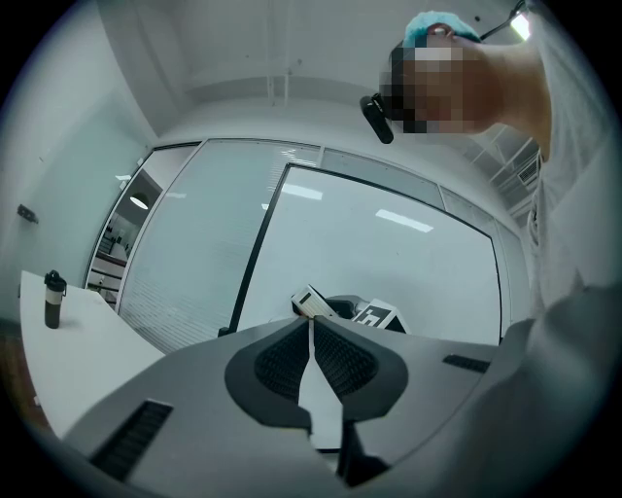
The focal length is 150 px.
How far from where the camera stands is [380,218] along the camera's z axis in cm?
45.3

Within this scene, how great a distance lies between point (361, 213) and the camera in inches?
17.70

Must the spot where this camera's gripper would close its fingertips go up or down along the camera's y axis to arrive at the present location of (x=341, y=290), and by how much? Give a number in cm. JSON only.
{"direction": "down", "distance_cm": 5.6}

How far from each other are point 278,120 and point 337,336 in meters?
1.670

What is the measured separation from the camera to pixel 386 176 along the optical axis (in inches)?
39.58

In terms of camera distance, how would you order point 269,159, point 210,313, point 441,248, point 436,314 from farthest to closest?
point 269,159 > point 210,313 > point 441,248 > point 436,314

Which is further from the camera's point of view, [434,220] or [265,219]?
[434,220]

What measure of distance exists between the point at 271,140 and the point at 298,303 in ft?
4.097

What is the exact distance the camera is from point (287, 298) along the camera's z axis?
34.4 cm

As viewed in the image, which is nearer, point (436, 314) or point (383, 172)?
point (436, 314)

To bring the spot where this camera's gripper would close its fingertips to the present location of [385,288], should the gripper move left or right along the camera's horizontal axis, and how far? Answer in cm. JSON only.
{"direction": "right", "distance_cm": 19.8}

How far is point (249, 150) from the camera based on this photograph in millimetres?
955

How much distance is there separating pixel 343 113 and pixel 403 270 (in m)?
1.784

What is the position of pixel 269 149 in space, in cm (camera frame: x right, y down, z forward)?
(-31.9, -75.3, 97.4)

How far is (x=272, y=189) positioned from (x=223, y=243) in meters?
0.426

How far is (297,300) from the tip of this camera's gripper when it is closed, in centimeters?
21.4

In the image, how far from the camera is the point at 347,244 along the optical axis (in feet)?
1.340

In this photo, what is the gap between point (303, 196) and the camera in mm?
446

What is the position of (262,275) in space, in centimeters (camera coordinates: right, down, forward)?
(-12.2, 7.0, 35.4)

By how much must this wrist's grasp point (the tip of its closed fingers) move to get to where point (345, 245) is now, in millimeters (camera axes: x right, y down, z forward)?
(88, -60, 297)

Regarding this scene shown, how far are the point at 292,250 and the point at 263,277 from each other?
0.101 m

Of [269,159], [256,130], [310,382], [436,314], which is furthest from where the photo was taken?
[256,130]

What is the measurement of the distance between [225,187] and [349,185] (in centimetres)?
76.9

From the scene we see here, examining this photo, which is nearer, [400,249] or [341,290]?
[341,290]

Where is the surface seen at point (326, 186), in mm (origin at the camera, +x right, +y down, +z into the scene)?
(49, -208, 471)

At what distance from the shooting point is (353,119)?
1.235m

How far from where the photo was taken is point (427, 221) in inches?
18.83
